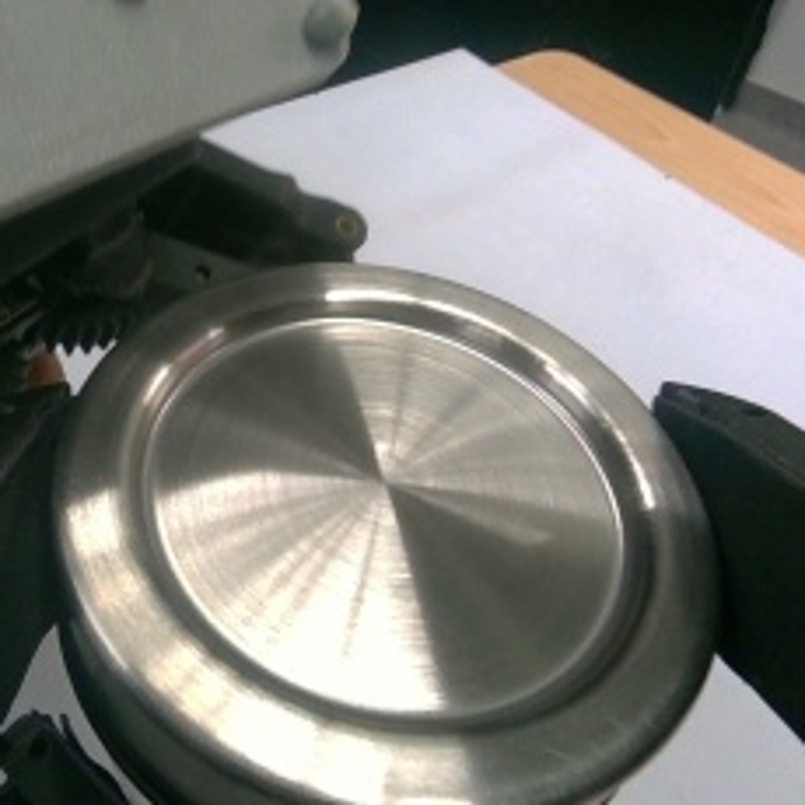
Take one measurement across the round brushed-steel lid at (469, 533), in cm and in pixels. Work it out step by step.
Real size ~ 6.8 cm
Opposite edges: (57, 533), (708, 533)
Apparent size = 708 - 57 = 651 px
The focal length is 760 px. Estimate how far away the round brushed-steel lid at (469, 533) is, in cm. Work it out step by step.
Distance = focal length * real size / apparent size = 760 * 6.8 / 651 = 7.9 cm
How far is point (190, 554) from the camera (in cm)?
7.4
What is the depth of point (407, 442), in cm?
8.4
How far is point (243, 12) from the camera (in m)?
0.083
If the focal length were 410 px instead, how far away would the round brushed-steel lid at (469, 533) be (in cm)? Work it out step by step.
Distance = focal length * real size / apparent size = 410 * 6.8 / 651 = 4.3 cm
